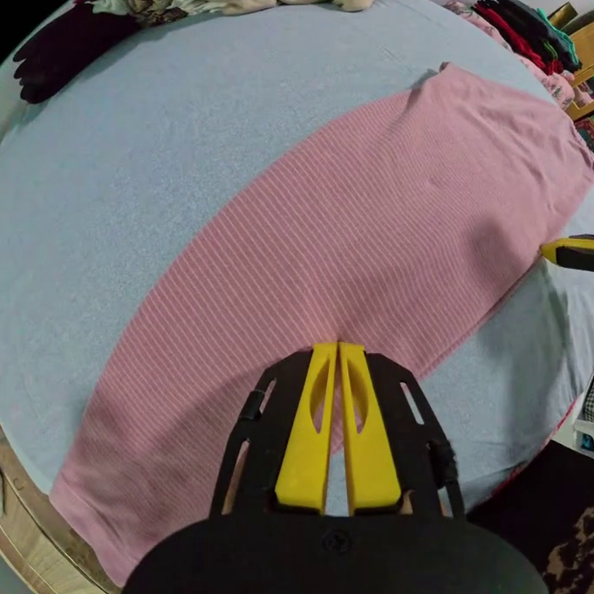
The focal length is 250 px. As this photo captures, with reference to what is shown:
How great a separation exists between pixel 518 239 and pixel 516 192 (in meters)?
0.07

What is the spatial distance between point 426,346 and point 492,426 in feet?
0.46

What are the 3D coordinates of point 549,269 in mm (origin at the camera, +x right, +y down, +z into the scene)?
(329, -59, 221)

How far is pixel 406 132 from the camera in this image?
200 mm

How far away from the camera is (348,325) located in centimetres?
18.0

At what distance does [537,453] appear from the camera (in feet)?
0.60

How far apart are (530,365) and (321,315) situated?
0.27m

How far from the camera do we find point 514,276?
0.21 meters

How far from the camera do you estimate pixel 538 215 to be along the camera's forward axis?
22.1cm

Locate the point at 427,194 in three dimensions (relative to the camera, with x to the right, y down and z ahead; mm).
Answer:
(113, -99, 198)

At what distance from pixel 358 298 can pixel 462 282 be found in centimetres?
10.7

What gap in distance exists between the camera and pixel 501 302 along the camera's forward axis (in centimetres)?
20.8

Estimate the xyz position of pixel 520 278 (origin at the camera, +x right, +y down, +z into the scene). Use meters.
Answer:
(0.255, -0.036, 0.214)

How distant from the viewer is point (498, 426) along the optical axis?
0.19 meters

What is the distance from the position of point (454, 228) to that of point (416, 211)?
4.4cm

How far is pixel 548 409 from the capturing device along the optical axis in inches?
7.53

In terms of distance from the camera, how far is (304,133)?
20.1cm

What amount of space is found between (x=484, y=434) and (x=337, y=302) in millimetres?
220
